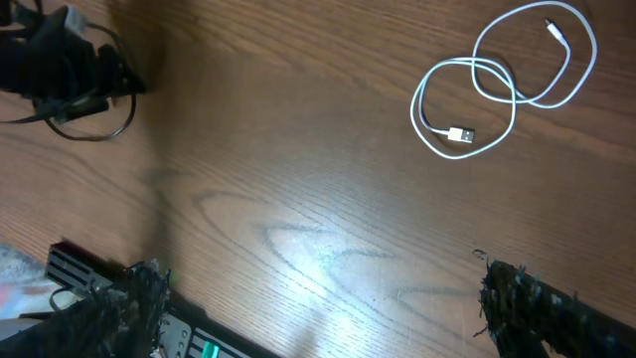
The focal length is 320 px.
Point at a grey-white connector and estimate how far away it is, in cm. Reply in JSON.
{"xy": [460, 134], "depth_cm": 36.2}
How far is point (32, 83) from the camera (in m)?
0.343
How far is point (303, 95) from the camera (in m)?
0.415
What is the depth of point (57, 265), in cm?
53.9
